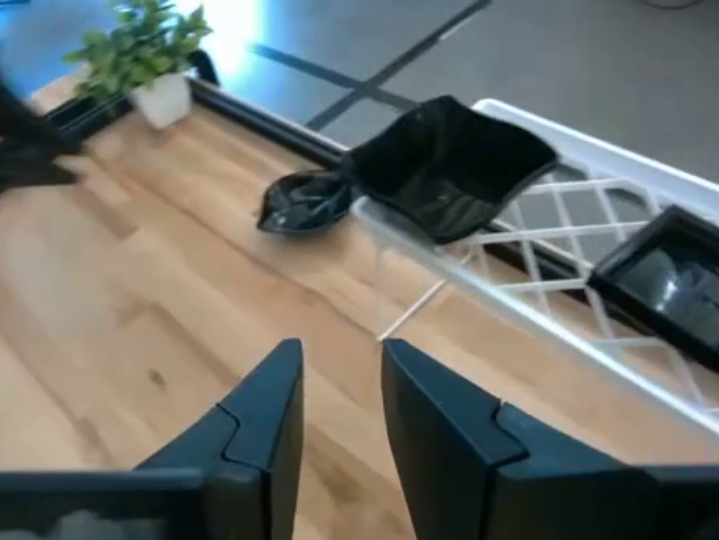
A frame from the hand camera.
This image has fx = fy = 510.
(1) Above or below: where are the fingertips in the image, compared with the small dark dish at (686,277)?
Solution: below
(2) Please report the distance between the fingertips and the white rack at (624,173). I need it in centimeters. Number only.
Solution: 26.8
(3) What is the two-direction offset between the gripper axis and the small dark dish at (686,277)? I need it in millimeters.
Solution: right by 166 / down by 26
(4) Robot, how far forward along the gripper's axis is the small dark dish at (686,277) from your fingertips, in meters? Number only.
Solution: 0.125
